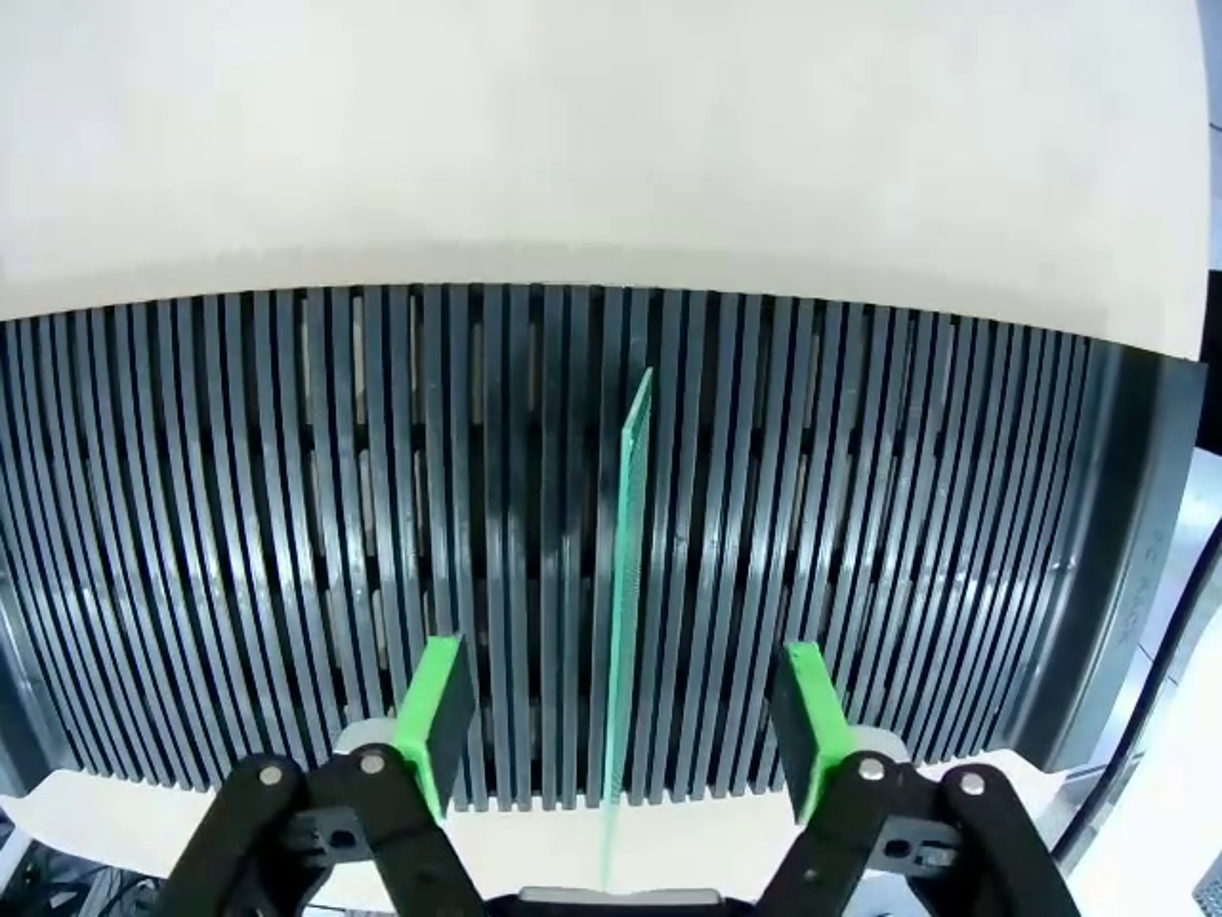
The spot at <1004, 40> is 0.0 centimetres above the table.
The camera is 20.2 centimetres above the table.
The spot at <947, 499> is 2.3 centimetres above the table.
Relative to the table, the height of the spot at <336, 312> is 2.1 centimetres.
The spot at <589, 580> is 1.8 centimetres above the table.
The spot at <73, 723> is 2.3 centimetres above the table.
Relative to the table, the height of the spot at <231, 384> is 2.2 centimetres.
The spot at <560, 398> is 1.9 centimetres above the table.
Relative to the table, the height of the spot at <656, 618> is 2.3 centimetres.
